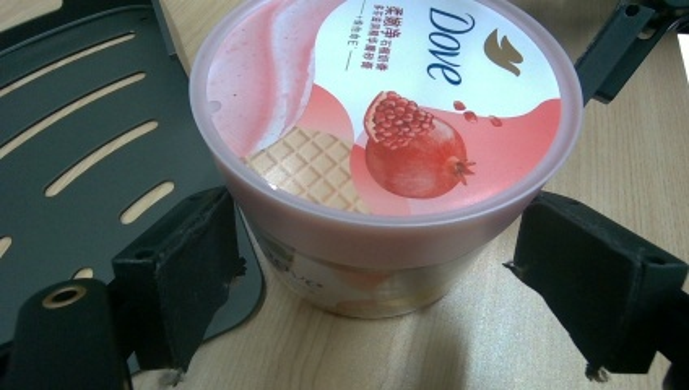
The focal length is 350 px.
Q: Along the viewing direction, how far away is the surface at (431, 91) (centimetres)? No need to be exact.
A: 8 centimetres.
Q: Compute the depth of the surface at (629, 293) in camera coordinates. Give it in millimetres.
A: 60 millimetres.
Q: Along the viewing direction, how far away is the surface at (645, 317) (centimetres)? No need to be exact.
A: 6 centimetres.
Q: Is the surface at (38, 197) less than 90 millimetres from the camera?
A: No.
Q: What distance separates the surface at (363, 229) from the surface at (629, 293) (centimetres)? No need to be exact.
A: 5 centimetres.
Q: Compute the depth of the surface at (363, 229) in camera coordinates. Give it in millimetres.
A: 61 millimetres.
